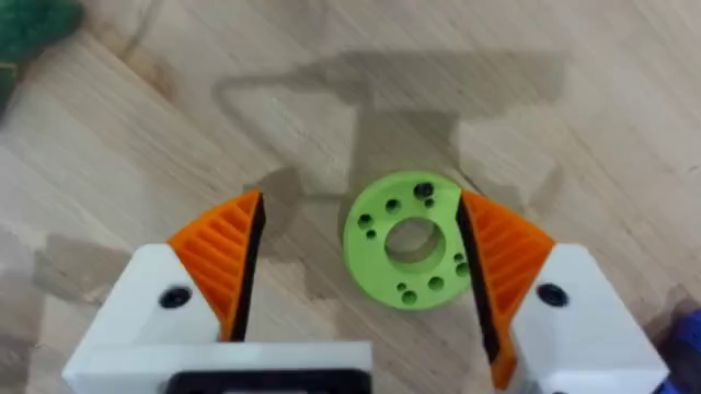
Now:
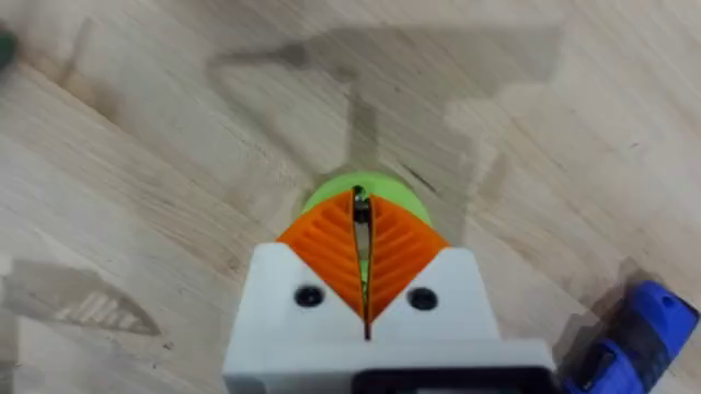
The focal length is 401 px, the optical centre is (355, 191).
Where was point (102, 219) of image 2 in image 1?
[145, 200]
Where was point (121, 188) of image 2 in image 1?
[168, 170]
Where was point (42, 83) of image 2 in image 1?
[103, 56]
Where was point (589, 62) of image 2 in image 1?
[655, 81]
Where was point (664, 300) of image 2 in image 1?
out of view
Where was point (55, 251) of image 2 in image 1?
[92, 229]
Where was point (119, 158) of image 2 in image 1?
[171, 138]
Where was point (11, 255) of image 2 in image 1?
[46, 230]
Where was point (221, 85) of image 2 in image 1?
[283, 73]
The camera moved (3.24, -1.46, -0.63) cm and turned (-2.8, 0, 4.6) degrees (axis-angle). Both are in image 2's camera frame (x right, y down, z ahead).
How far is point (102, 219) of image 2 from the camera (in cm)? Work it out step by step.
Same point in image 1: (145, 200)
Lens distortion: small
With the camera's turn undone = (145, 200) rotated by (2.8, 0, -4.6) degrees = (146, 197)
Parallax in x = 146 - 102 = 44 px
Pixels from centre = 146 - 355 = -209 px
Depth = (focal length · move right - pixels from centre · move ahead) / parallax = (401 · 3.24 - (-209) · (-0.63)) / 44 = (1299.24 - 131.67) / 44 = 1167.57 / 44 = 26.5 cm
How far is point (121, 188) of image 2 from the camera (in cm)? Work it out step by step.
Same point in image 1: (168, 170)
Lens distortion: small
With the camera's turn undone = (168, 170) rotated by (2.8, 0, -4.6) degrees = (166, 165)
Parallax in x = 166 - 121 = 45 px
Pixels from centre = 166 - 355 = -189 px
Depth = (focal length · move right - pixels from centre · move ahead) / parallax = (401 · 3.24 - (-189) · (-0.63)) / 45 = (1299.24 - 119.07) / 45 = 1180.17 / 45 = 26.2 cm
